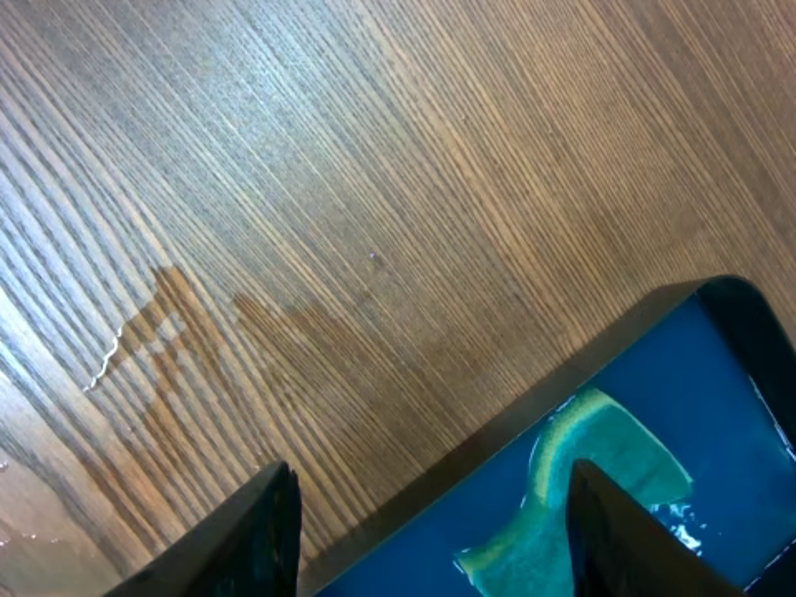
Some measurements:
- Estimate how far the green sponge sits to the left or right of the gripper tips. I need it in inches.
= right: 1.6
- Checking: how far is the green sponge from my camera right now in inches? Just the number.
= 9.9
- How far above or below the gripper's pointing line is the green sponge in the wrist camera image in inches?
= down: 5.9
